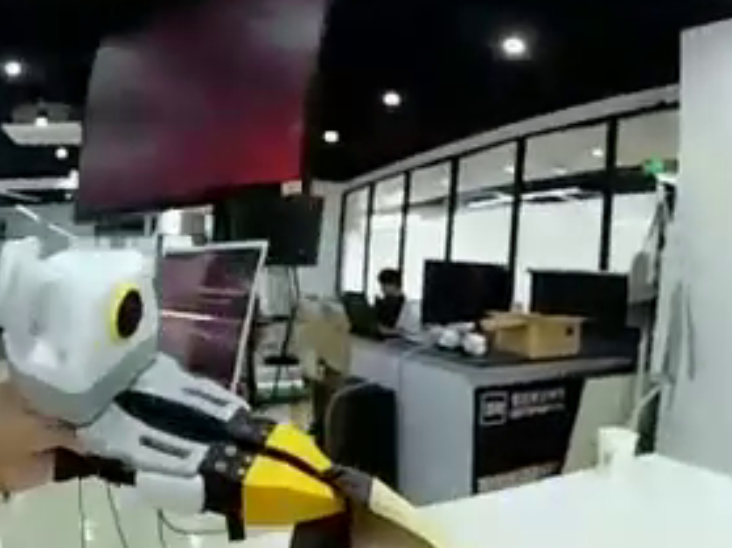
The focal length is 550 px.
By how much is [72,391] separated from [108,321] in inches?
1.40

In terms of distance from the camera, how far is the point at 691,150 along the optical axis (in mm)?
2350

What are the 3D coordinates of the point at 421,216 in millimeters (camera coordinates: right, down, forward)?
(551, -592, 5687)

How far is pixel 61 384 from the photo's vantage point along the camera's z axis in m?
0.222

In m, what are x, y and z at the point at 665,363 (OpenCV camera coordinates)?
(1.418, 0.408, 2.346)

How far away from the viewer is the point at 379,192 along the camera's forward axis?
613.7 centimetres

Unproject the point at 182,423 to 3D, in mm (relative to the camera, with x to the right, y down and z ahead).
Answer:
(-97, 71, 267)

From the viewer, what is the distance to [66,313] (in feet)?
0.759

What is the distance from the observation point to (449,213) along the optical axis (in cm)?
536.2

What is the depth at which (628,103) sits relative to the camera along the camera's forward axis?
3718 millimetres

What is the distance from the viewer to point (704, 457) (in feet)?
6.888

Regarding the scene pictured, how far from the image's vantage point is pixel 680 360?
7.476 feet

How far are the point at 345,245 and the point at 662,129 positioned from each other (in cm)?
372.1

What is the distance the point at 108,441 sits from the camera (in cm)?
23.0
